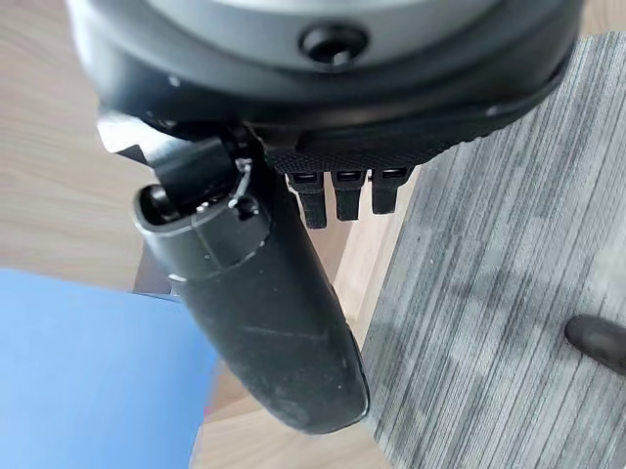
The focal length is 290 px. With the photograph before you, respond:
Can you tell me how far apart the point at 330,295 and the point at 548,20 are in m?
0.066

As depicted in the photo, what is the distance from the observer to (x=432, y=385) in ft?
2.123

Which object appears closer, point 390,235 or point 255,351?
point 255,351

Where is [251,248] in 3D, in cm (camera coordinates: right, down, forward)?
(-1.2, 0.1, 5.8)

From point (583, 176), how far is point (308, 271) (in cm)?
66.1

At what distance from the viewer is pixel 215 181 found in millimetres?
62

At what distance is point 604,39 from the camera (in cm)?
50.6

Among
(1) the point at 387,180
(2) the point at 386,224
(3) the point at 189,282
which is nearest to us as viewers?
(3) the point at 189,282

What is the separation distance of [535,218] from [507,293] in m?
0.151

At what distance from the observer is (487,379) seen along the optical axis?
1.886 feet

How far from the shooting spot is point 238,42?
1.62 inches

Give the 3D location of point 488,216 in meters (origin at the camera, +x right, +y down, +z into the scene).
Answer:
(0.365, -0.061, 0.614)

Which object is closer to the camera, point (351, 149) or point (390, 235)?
point (351, 149)

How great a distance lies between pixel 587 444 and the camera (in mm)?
461

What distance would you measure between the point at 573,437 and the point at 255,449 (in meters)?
0.525

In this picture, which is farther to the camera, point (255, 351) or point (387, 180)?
point (387, 180)

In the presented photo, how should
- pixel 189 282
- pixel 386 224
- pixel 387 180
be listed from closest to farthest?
1. pixel 189 282
2. pixel 387 180
3. pixel 386 224

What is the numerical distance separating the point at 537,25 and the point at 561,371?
2.130ft

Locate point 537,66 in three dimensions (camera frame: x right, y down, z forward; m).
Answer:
(0.035, -0.028, 0.046)

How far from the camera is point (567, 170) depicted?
0.530m

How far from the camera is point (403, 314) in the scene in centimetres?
72.1

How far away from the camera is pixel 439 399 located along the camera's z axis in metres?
0.633

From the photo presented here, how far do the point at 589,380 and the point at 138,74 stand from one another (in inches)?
26.85
